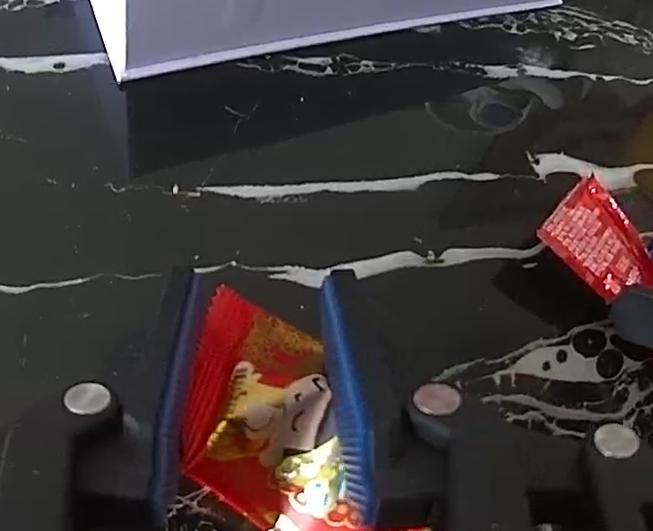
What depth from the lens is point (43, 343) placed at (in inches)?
5.58

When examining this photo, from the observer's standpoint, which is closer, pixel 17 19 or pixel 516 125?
pixel 17 19

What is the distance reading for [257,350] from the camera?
4.61 inches

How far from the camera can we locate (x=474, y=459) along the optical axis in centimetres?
7.3

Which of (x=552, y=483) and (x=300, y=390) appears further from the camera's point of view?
(x=300, y=390)

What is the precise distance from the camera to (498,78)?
0.759ft

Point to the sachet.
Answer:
(596,235)

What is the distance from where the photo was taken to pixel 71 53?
0.610 ft

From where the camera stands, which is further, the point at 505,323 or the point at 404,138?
the point at 404,138

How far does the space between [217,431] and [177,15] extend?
0.130 metres

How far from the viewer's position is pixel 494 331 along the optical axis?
176 mm

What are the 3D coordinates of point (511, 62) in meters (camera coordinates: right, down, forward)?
(0.082, -0.084, 0.239)

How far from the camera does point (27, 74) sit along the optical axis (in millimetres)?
178

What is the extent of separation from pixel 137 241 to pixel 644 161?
205 millimetres

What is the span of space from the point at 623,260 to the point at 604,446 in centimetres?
11.7

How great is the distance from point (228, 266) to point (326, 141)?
0.057 m

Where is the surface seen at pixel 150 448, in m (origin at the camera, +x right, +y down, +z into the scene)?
(-0.022, 0.025, 0.074)

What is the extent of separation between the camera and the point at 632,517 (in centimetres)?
6.3
